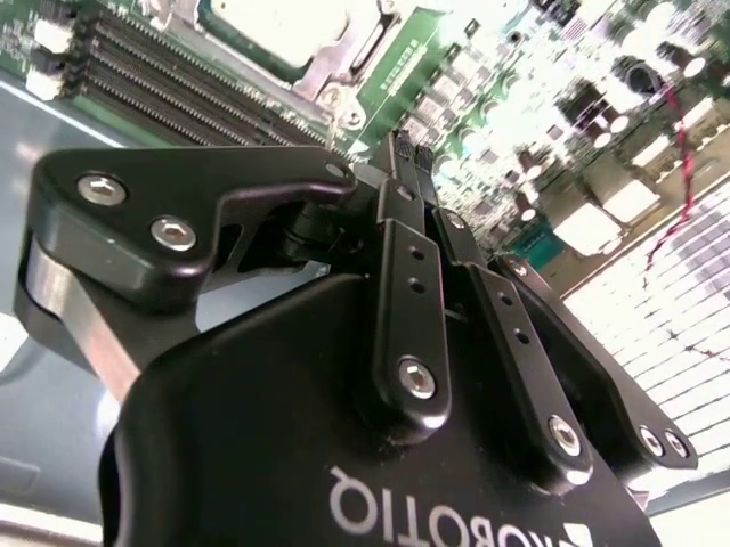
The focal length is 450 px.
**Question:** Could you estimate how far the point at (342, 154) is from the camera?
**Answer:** around 7.9 inches

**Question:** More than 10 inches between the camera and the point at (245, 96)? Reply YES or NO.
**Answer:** NO

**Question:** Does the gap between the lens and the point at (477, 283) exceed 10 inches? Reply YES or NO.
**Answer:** NO

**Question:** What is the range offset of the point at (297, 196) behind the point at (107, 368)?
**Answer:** around 1.5 inches

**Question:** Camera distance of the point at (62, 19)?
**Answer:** around 6.0 inches

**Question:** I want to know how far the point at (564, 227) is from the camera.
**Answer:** around 7.4 inches

